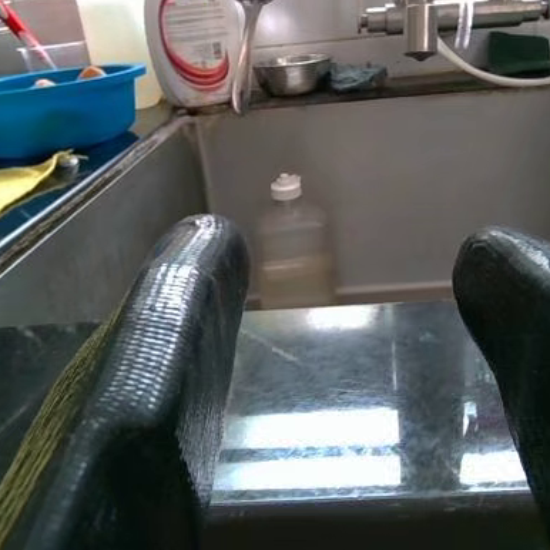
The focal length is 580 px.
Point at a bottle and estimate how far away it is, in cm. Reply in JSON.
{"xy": [294, 242], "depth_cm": 55.1}
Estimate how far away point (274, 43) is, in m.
0.606
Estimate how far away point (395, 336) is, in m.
0.164
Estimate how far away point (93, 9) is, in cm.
56.3
